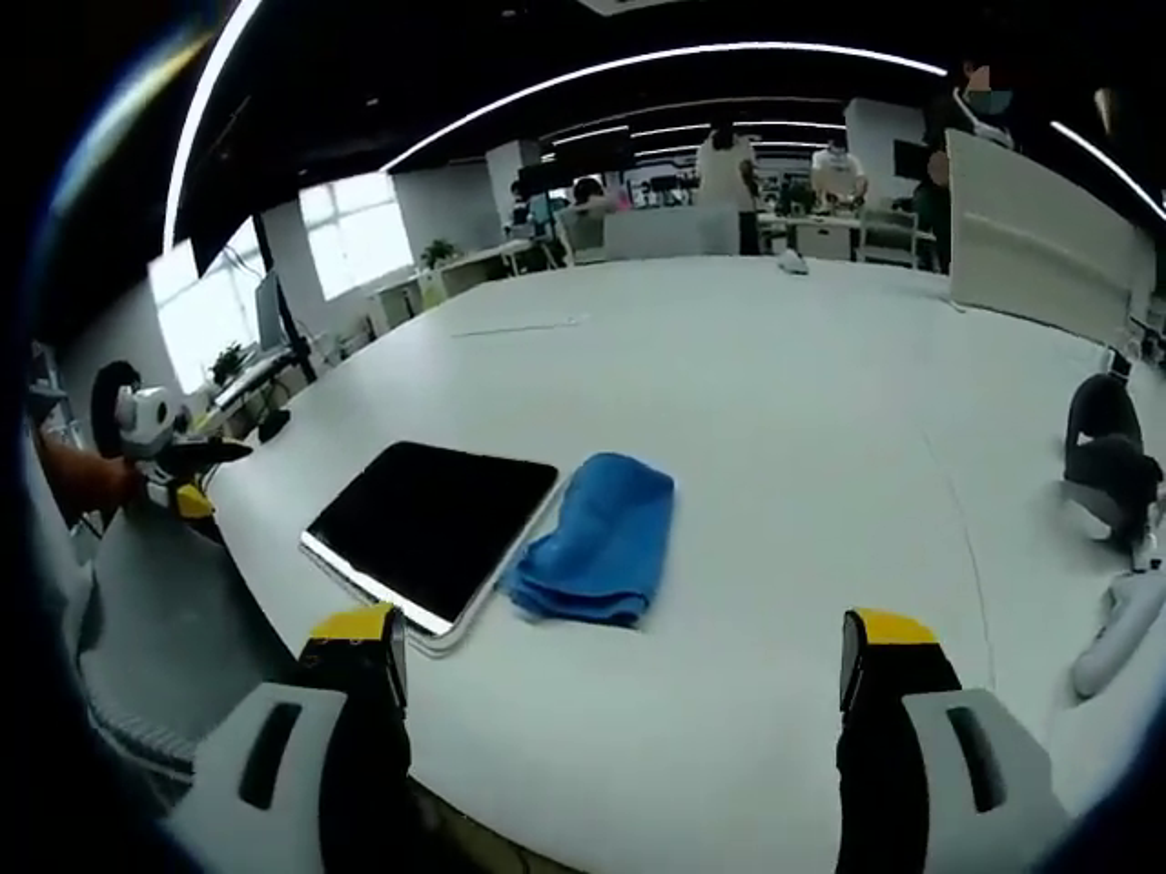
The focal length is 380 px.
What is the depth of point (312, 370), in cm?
91.2
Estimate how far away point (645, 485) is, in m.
0.234
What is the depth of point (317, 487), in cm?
34.2
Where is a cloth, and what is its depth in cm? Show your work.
Pixel: (598, 538)
Endpoints: (556, 523), (662, 576)
Size in the image = √((662 − 556)² + (576 − 523)²) = 119 px
Physical size ≈ 6.4 cm
Depth = focal length × physical size / size in the image = 380 × 6.4 / 119 = 20.4 cm
